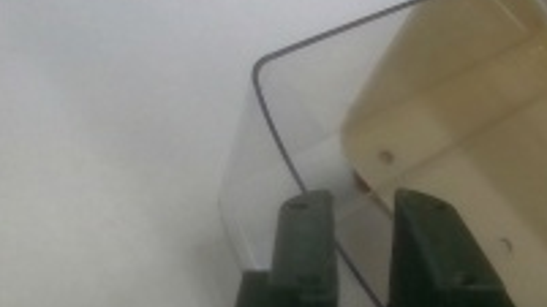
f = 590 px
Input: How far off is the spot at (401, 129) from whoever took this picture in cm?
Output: 20.8
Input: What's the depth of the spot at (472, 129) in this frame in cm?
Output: 21.9
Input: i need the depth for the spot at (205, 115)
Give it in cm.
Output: 21.4
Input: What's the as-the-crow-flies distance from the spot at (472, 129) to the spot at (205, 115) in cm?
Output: 9.9
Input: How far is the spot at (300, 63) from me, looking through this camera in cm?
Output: 24.0
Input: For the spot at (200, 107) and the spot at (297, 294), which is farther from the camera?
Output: spot at (200, 107)
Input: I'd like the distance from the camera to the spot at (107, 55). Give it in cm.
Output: 21.7
